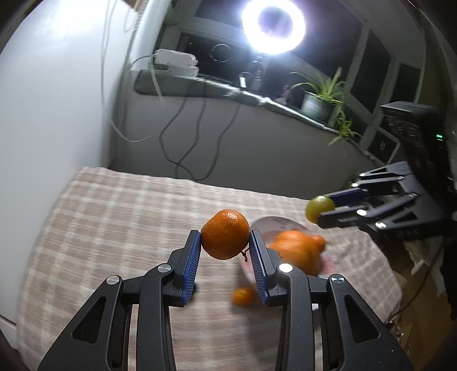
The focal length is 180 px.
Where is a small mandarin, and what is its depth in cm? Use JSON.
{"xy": [224, 234], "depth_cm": 11.1}
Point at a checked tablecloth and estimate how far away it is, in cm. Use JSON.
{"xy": [114, 228], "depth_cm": 21.8}
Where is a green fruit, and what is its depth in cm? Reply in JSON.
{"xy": [319, 207], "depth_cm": 16.4}
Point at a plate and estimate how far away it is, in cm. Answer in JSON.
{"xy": [268, 223], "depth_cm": 29.5}
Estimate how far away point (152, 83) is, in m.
0.424
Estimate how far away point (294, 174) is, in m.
0.756
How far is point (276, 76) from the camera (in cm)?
111.4
